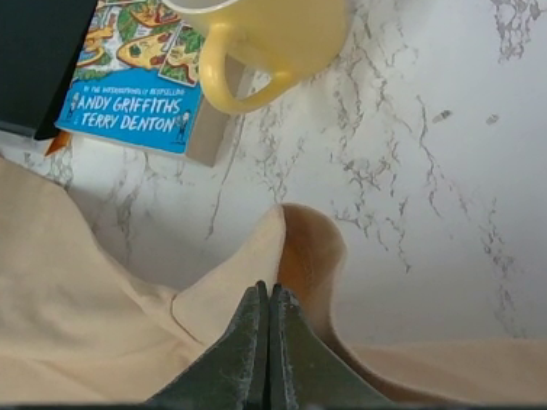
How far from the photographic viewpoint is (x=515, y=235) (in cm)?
27.9

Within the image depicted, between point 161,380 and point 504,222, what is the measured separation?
219 millimetres

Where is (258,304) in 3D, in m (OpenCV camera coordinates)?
(-0.003, 0.023, 0.131)

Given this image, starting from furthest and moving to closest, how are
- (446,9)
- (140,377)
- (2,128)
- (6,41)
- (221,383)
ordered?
(6,41), (2,128), (140,377), (446,9), (221,383)

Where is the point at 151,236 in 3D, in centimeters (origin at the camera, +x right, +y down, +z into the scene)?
(-8.1, 2.2, 37.9)

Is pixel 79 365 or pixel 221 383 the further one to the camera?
pixel 79 365

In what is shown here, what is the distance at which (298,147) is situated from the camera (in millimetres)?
345

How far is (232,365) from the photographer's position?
0.094m

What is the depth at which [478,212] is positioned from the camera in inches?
11.39

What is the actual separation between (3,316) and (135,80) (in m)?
0.200

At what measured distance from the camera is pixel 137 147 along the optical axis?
0.373m

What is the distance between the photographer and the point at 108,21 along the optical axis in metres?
0.410

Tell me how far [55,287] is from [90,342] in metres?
0.058

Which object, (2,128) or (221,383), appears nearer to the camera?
(221,383)

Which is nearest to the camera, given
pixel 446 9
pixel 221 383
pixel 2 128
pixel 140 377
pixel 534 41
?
pixel 221 383

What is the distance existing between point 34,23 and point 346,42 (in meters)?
0.255

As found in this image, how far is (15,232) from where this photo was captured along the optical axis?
0.438 metres

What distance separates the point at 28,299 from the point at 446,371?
298 mm

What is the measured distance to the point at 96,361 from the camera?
1.192 ft

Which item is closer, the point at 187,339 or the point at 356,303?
the point at 356,303

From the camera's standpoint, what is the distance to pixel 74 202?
0.418m

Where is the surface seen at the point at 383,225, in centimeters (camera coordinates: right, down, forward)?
(6.0, 1.1, 31.0)

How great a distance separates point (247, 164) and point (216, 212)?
1.41 inches
